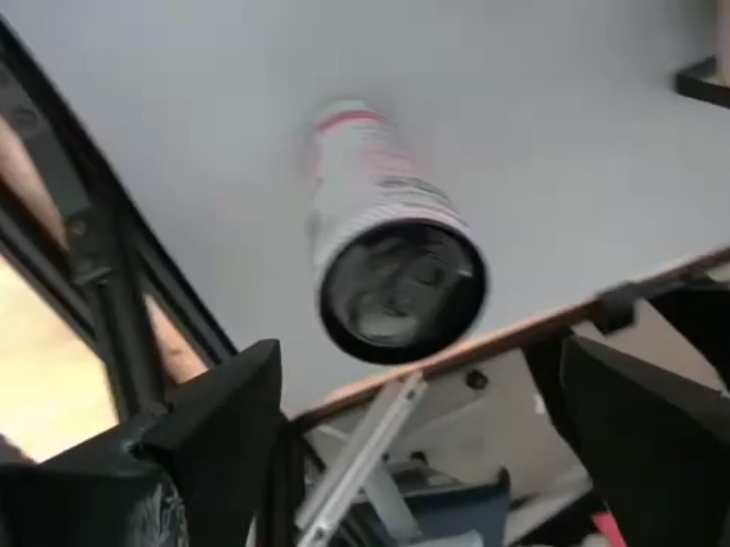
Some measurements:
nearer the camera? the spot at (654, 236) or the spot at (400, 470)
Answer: spot at (654, 236)
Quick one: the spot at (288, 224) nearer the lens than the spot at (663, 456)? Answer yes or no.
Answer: No
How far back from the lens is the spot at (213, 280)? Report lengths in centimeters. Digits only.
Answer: 30.4
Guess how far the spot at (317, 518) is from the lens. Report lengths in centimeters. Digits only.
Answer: 31.8
